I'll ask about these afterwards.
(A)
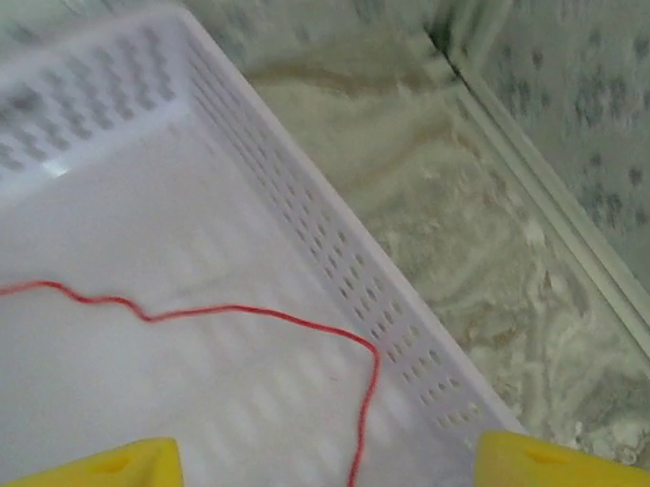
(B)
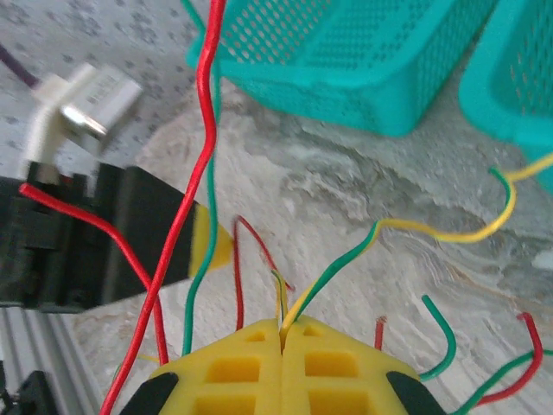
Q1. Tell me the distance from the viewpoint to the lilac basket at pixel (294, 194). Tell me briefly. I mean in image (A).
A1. 29.3 centimeters from the camera.

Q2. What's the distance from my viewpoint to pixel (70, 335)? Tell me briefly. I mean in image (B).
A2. It's about 40.1 centimeters away.

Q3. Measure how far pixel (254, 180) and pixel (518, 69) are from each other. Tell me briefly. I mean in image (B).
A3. 24.7 centimeters or so.

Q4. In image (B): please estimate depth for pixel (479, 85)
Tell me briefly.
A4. Somewhere near 15.6 centimeters.

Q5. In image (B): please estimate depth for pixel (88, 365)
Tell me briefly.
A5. It's 35.3 centimeters away.

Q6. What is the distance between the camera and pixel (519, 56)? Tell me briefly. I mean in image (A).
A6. Somewhere near 42.5 centimeters.

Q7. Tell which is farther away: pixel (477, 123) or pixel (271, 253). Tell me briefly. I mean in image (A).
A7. Pixel (477, 123) is farther.

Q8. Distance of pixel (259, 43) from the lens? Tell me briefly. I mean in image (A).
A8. About 37.9 centimeters.

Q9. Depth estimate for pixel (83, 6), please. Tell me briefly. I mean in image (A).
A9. Its depth is about 29.1 centimeters.

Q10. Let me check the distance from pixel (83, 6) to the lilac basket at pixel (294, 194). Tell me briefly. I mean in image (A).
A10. Around 15.5 centimeters.

